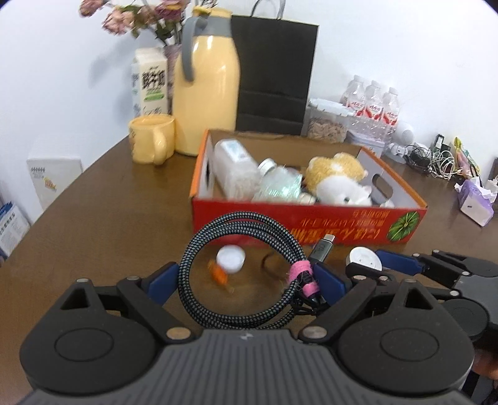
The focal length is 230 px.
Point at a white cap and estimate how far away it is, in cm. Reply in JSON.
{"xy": [230, 258], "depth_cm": 24.6}
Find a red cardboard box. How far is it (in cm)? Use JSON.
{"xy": [353, 225], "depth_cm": 26.5}
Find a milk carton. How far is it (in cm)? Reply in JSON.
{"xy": [149, 68], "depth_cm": 42.8}
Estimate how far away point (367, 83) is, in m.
0.568
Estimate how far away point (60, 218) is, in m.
0.272
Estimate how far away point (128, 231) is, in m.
0.275
